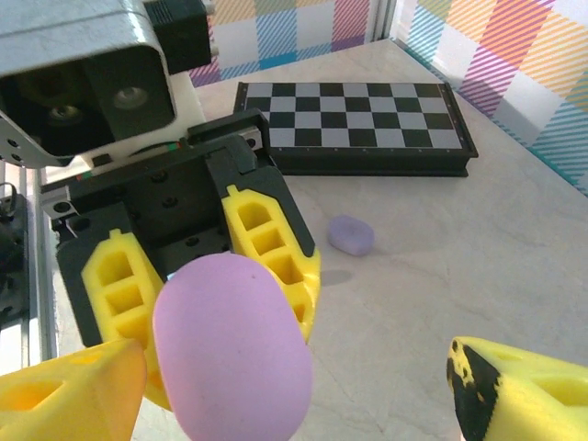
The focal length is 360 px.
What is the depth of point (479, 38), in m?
0.61
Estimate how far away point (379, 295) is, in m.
0.42
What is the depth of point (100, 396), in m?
0.07
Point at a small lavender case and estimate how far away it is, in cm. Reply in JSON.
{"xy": [351, 235], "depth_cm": 44.3}
